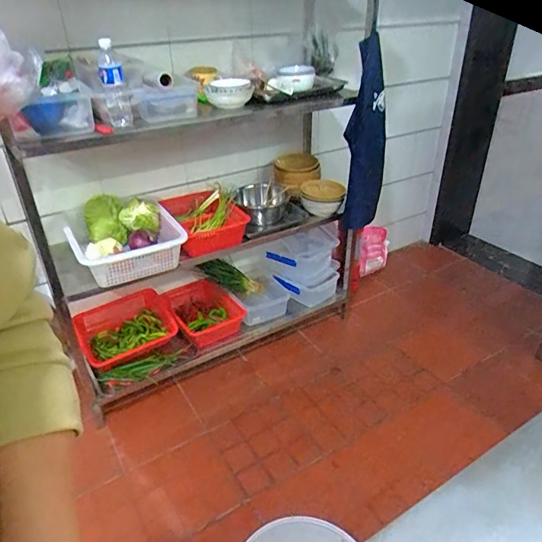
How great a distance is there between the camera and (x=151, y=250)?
137.7 cm

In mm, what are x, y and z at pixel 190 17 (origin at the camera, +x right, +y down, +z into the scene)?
(-258, -812, 1437)

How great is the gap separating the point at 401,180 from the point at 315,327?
38.42 inches

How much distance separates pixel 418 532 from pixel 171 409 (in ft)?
4.355

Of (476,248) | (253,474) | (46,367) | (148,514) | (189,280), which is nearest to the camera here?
(46,367)

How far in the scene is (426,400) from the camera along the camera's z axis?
6.109ft

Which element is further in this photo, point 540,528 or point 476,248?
point 476,248

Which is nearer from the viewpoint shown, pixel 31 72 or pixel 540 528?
pixel 540 528

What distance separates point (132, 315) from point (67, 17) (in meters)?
1.049

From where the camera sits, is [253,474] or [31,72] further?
[253,474]

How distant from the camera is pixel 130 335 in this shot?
1765 millimetres

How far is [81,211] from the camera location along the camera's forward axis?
4.969 ft

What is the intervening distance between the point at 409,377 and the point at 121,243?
132.8cm

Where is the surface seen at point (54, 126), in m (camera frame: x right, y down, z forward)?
(-0.563, -0.375, 1.164)

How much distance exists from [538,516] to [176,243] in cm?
110.7

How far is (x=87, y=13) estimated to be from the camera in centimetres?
127.5

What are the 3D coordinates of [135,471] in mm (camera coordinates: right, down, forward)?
(-452, 668, 1491)

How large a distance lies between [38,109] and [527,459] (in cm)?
129.7

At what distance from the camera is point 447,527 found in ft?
1.759

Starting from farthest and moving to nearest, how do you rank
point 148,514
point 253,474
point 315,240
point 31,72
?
point 315,240
point 253,474
point 148,514
point 31,72

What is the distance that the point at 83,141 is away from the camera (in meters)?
1.160

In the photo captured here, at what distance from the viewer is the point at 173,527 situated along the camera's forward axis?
1350mm

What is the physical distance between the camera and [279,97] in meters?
1.304
